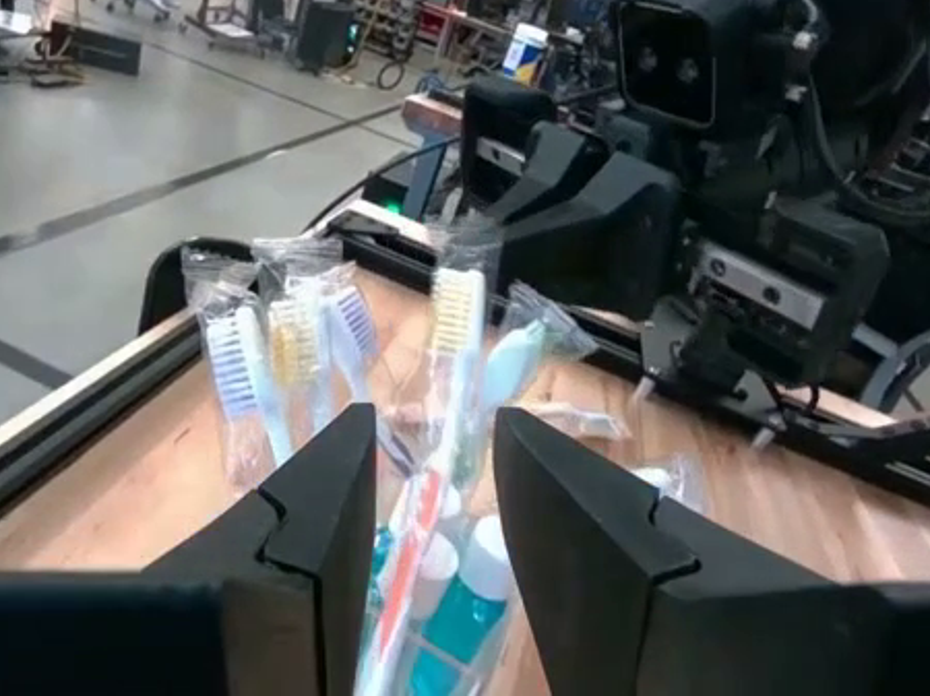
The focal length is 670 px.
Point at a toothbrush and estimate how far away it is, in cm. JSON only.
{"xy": [236, 343], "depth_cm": 19.5}
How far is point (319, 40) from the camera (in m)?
4.908
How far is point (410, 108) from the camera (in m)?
1.601
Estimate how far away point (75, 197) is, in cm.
257.0
